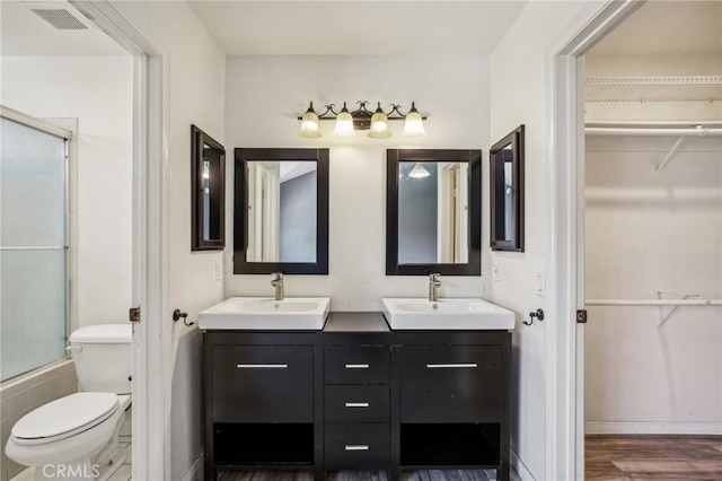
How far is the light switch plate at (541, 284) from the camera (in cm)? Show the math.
Edges: (540, 270), (540, 296)
True size ≈ 11.6 cm
Size in the image = 296 − 270 = 26 px
Focal length ≈ 340 px
Depth = focal length × true size ÷ size in the image = 340 × 11.6 ÷ 26 = 151.7 cm
